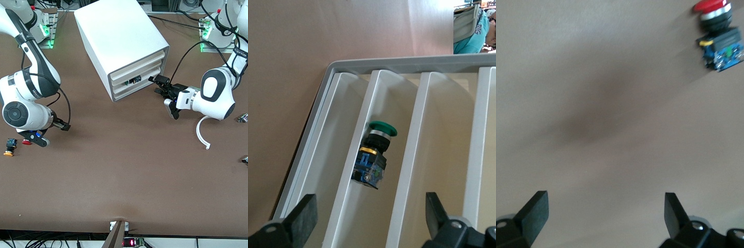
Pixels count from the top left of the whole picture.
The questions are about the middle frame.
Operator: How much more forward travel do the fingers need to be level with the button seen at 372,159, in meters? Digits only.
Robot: 0.081
